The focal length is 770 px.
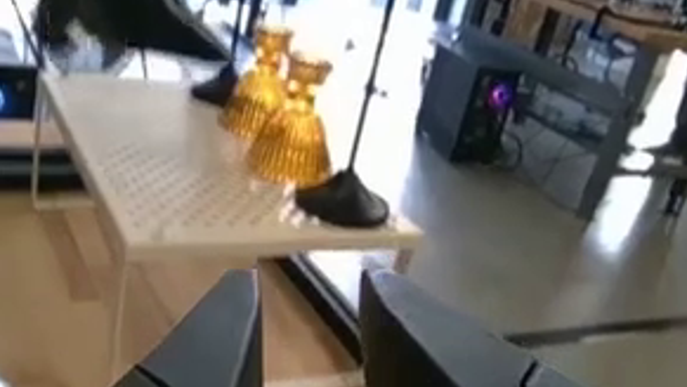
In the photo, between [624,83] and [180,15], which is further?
[624,83]

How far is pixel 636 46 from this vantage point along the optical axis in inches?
129.48

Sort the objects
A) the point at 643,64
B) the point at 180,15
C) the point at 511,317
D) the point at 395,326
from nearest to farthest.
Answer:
the point at 395,326
the point at 180,15
the point at 511,317
the point at 643,64

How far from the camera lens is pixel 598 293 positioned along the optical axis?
2.856 meters

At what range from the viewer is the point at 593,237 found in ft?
10.899

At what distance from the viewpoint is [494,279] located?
9.080 feet

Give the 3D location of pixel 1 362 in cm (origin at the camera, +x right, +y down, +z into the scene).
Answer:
(-24.2, 11.9, 51.9)

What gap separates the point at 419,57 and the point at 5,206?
13.390ft

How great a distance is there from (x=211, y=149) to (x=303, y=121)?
0.079 meters

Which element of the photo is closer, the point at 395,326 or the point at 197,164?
the point at 395,326

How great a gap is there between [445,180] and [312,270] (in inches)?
113.78

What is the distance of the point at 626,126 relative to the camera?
3405 millimetres

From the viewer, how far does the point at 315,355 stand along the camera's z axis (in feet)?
2.039

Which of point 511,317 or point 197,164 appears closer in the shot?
point 197,164

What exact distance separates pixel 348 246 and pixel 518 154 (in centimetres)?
348.3

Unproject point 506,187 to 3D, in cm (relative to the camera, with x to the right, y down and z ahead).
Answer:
(73.8, -3.0, 367.5)

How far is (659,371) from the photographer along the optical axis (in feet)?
8.055

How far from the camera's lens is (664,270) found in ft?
10.391

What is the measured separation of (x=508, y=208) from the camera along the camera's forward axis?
3423mm

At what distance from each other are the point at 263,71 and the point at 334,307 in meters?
0.211

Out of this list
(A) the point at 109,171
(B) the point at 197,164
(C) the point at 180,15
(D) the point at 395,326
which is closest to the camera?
(D) the point at 395,326

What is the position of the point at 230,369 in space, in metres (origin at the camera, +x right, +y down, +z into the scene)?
(-0.011, 0.017, 0.073)

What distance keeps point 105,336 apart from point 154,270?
110mm
